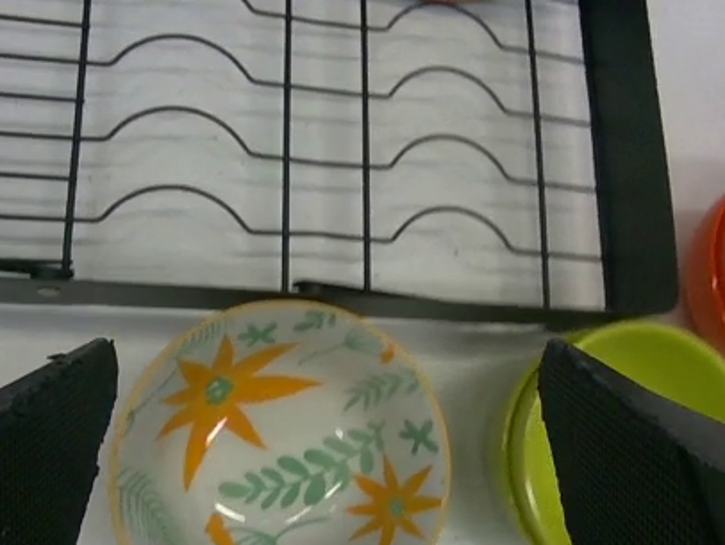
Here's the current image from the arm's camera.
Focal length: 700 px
Please report the distance between the lens and pixel (281, 183). Use meters. 0.320m.
Pixel (550, 238) — depth, in meters? 0.363m.
Does pixel (331, 47) lie farther from the camera than pixel (231, 402)? Yep.
Report the depth value at pixel (488, 447). Use meters. 0.333m.
Estimate the distance from the camera to pixel (465, 506). Use meters. 0.326m.
is pixel (215, 258) closer than 0.2m to the camera Nope.
